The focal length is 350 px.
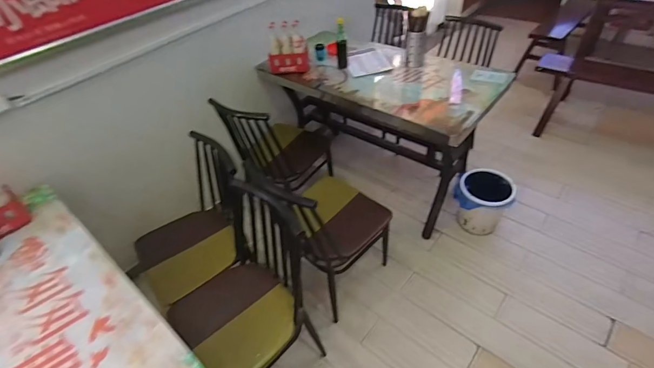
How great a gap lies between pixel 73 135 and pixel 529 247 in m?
2.22

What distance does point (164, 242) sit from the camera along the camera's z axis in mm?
1638

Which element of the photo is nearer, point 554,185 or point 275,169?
point 275,169

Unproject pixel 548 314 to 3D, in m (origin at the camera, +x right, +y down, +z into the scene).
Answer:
(1.027, 0.604, 1.623)

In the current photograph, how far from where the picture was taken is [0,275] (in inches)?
42.21

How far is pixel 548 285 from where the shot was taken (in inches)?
67.61

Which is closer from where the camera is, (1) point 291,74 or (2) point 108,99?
(2) point 108,99

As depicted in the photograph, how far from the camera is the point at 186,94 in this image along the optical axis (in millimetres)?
1782

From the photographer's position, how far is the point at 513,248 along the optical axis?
1879 mm

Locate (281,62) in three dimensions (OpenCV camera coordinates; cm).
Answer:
(-22.8, -61.4, 177.5)

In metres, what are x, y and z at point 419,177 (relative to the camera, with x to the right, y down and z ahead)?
(0.596, -0.044, 2.269)

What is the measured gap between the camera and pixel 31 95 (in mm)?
1243

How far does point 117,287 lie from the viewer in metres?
0.98

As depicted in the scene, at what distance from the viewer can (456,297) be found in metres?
1.72

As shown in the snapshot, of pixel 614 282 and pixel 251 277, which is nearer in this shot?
pixel 251 277

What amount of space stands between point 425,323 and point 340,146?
4.519ft

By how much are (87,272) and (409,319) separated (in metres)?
1.32

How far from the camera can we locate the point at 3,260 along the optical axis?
110.7cm

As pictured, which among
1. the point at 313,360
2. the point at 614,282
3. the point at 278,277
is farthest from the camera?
the point at 614,282

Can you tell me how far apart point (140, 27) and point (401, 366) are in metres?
1.80

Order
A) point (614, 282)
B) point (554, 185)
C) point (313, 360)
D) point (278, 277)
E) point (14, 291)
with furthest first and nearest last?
point (554, 185)
point (614, 282)
point (313, 360)
point (278, 277)
point (14, 291)

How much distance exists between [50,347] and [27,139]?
79.8cm

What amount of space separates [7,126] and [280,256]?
1.04 metres
